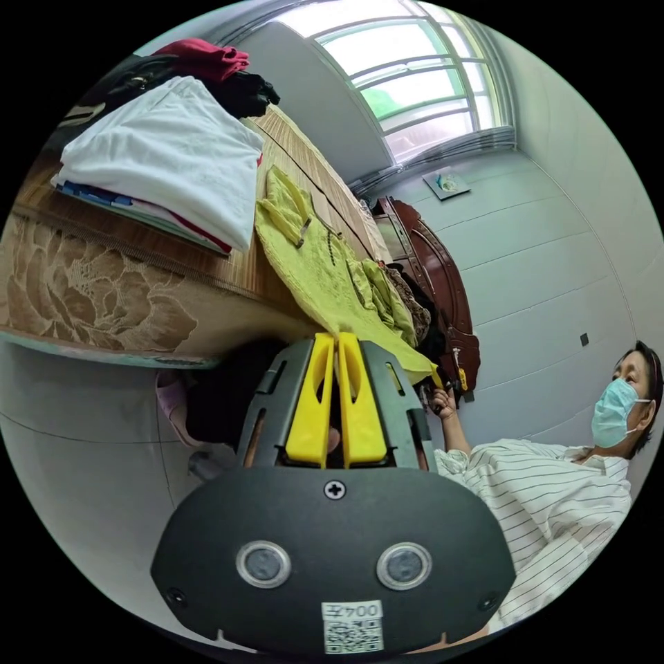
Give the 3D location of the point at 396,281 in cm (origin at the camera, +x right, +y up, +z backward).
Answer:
(52.3, 47.8, -153.6)

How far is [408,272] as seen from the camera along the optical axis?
217.9 cm

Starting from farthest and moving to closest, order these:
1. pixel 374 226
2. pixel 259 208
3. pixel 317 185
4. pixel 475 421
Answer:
pixel 374 226 > pixel 475 421 > pixel 317 185 > pixel 259 208

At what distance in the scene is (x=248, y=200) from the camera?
31.2 centimetres

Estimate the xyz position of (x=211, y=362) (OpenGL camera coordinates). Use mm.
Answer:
(-328, -62, -461)

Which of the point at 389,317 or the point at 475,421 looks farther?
the point at 475,421

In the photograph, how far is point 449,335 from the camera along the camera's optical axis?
77.67 inches

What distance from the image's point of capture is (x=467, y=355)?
1882 mm

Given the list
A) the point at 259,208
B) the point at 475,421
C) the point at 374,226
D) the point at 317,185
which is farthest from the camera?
the point at 374,226

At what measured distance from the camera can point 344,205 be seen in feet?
4.915

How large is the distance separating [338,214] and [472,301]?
1.915 metres

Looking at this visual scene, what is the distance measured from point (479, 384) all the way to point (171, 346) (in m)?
2.601

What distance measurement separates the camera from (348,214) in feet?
4.850

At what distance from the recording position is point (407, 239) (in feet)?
7.510

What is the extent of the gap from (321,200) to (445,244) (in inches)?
84.13

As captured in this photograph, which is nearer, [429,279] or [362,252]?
[362,252]

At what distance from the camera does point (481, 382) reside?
6.090ft

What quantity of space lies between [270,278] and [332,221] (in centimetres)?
78.4

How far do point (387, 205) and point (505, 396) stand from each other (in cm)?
306.9

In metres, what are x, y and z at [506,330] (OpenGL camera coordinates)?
(2.035, 0.099, -1.761)

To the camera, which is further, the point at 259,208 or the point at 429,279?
the point at 429,279

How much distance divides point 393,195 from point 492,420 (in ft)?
12.084

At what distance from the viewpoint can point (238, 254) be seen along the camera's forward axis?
0.350 metres
